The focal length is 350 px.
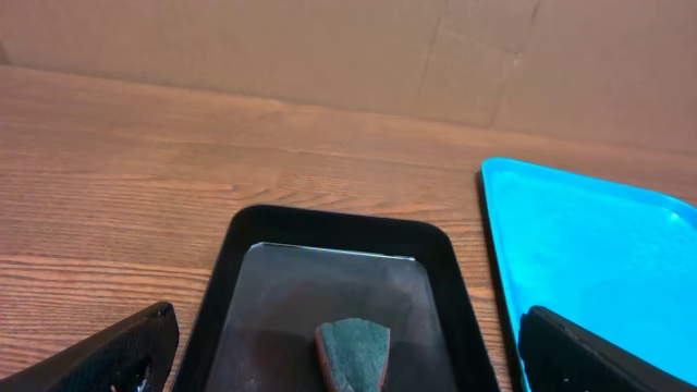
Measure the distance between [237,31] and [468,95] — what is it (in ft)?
1.266

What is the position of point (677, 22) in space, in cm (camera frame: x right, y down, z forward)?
(50.7, -26.9, 54.2)

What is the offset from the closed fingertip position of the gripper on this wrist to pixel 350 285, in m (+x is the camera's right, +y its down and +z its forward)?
(0.002, 0.042, 0.205)

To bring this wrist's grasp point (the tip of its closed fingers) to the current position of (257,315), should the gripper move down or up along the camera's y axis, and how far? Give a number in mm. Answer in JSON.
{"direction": "down", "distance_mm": 55}

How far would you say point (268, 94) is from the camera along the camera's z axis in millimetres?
587

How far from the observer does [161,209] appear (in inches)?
13.42

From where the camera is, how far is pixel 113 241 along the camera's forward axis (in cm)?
30.2

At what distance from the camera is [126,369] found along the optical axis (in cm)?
7.5

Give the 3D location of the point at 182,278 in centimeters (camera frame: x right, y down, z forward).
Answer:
(-13.4, 6.6, 28.3)

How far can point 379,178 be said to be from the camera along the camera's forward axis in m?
0.445

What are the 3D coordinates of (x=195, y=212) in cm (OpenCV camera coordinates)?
(-15.1, 1.6, 34.5)

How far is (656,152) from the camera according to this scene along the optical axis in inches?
25.94

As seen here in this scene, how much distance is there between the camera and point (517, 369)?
26.3 centimetres

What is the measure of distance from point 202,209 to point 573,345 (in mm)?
337

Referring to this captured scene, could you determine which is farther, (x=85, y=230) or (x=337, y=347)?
(x=85, y=230)

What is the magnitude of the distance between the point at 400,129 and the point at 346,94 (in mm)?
109

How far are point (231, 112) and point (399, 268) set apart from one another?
13.99 inches

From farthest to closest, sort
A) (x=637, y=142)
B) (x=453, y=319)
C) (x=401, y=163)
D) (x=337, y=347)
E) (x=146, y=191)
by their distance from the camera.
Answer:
(x=637, y=142) → (x=401, y=163) → (x=146, y=191) → (x=453, y=319) → (x=337, y=347)

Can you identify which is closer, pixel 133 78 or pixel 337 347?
pixel 337 347

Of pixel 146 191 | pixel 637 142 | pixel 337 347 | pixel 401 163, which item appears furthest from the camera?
pixel 637 142

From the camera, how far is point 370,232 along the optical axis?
0.319m

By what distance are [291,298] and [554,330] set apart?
0.226 m

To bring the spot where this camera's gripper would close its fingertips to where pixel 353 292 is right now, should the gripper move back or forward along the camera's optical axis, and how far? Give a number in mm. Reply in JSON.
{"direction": "forward", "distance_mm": 200}

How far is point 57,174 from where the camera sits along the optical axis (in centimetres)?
35.9

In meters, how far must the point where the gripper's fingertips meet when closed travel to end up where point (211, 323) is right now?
0.181

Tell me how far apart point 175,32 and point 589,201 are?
0.637m

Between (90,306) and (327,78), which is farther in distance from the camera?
(327,78)
